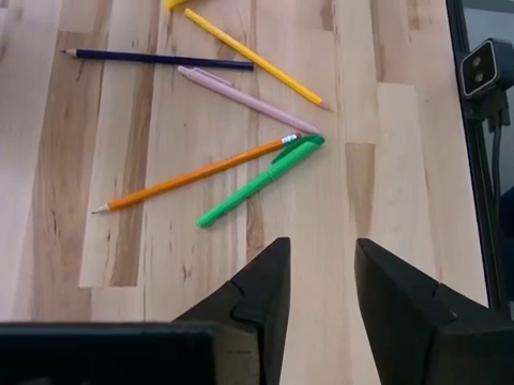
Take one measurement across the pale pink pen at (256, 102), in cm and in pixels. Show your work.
Real span: about 14.8 cm
Endpoints: (179, 67), (320, 131)
Apparent span = sqrt((320 - 179)^2 + (131 - 67)^2) = 155 px
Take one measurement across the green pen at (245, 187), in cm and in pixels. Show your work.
Real span: about 13.6 cm
Endpoints: (197, 223), (317, 136)
Apparent span = sqrt((317 - 197)^2 + (223 - 136)^2) = 148 px
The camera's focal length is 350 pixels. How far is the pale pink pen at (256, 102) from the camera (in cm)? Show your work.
Distance = focal length * real span / apparent span = 350 * 14.8 / 155 = 33.4 cm
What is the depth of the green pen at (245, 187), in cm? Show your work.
Distance = focal length * real span / apparent span = 350 * 13.6 / 148 = 32.2 cm
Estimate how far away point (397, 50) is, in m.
0.382
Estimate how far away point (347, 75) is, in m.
0.364
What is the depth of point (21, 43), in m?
0.312
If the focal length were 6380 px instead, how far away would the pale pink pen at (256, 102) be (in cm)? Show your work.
Distance = focal length * real span / apparent span = 6380 * 14.8 / 155 = 609.2 cm
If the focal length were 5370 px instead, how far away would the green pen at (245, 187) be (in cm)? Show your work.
Distance = focal length * real span / apparent span = 5370 * 13.6 / 148 = 493.5 cm
